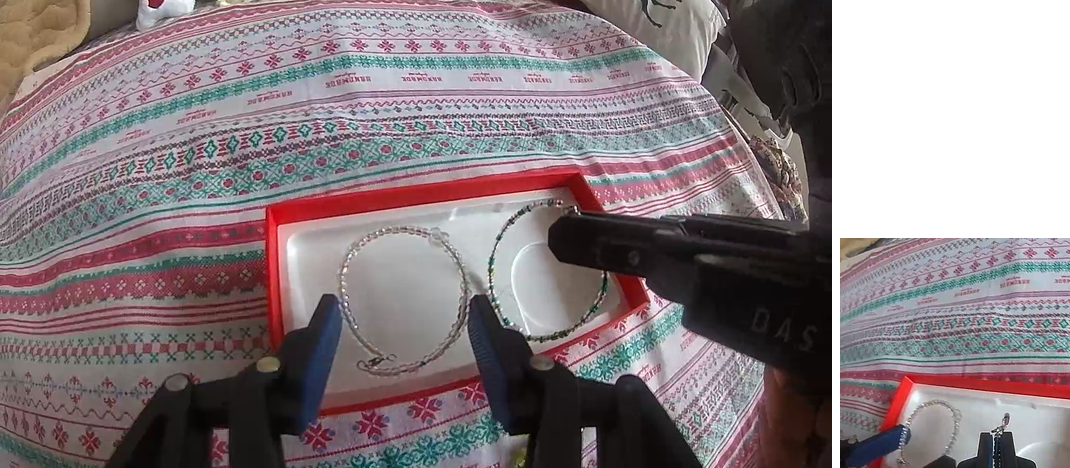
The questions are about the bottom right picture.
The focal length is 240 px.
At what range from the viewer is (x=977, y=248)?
356 millimetres

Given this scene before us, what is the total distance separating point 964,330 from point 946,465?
164mm

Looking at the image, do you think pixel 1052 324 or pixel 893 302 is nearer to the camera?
pixel 1052 324

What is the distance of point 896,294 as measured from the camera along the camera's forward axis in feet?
1.394

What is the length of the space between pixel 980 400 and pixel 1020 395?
0.034 meters

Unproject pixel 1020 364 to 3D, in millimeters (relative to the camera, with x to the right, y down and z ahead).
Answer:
(60, 10, 218)

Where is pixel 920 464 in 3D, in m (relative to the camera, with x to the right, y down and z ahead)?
(-0.031, 0.090, 0.183)

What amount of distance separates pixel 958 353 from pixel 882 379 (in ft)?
0.369

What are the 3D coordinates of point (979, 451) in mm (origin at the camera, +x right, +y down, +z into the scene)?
(10, 42, 98)

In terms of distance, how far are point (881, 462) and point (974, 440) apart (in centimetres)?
8.9

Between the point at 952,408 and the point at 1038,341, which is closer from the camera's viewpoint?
the point at 952,408

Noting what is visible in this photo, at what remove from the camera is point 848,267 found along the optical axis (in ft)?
1.910

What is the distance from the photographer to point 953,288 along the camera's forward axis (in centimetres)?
35.8

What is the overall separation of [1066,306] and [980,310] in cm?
10.2

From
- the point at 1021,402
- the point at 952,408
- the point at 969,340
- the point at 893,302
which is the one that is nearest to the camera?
the point at 1021,402

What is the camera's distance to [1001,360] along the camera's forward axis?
23.2 cm

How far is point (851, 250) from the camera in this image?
0.623 metres

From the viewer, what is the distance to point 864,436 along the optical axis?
0.265 m

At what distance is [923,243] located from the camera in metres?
0.434

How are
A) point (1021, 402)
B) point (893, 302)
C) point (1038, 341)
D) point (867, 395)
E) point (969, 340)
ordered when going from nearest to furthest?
1. point (1021, 402)
2. point (1038, 341)
3. point (969, 340)
4. point (867, 395)
5. point (893, 302)

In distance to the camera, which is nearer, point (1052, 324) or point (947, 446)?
point (947, 446)

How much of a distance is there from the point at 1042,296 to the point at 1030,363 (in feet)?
0.325

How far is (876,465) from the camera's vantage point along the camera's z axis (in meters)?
0.187
